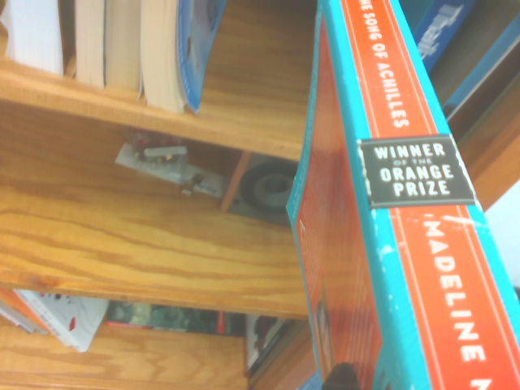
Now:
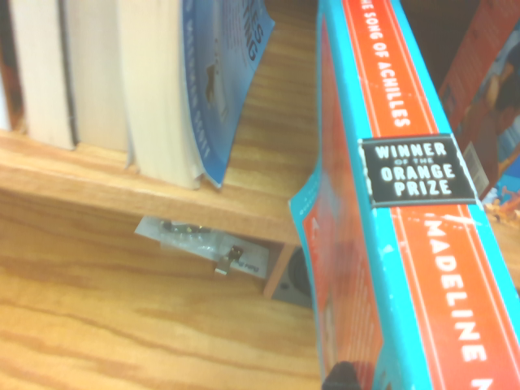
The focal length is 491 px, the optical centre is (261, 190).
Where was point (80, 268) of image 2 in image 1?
[75, 188]
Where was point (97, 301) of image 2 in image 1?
[92, 211]
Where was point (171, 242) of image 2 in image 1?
[145, 169]
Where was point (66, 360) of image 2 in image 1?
[72, 252]
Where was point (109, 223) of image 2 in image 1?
[94, 154]
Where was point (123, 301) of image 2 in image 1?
[111, 212]
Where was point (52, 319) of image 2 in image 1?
[58, 224]
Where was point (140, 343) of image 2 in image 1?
[128, 241]
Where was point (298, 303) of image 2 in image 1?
[247, 214]
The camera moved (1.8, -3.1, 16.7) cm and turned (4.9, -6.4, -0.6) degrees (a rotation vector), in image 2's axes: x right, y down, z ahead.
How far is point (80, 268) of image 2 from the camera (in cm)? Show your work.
Match in image 1: (75, 188)
Lens distortion: small
Without the rotation = (75, 188) rotated by (-4.9, 6.4, 0.6) degrees = (135, 228)
Parallax in x = 135 - 80 = 55 px
Pixels from centre = 135 - 261 = -126 px
Depth = (focal length * move right - pixels from centre * move ahead) / parallax = (491 * 1.8 - (-126) * 16.7) / 55 = (883.8 - (-2104.2)) / 55 = 2988 / 55 = 54.3 cm
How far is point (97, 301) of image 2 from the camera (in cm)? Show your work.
Match in image 1: (92, 211)
Lens distortion: small
Without the rotation = (92, 211) rotated by (-4.9, 6.4, 0.6) degrees = (150, 251)
Parallax in x = 150 - 97 = 53 px
Pixels from centre = 150 - 261 = -111 px
Depth = (focal length * move right - pixels from centre * move ahead) / parallax = (491 * 1.8 - (-111) * 16.7) / 53 = (883.8 - (-1853.7)) / 53 = 2737.5 / 53 = 51.7 cm
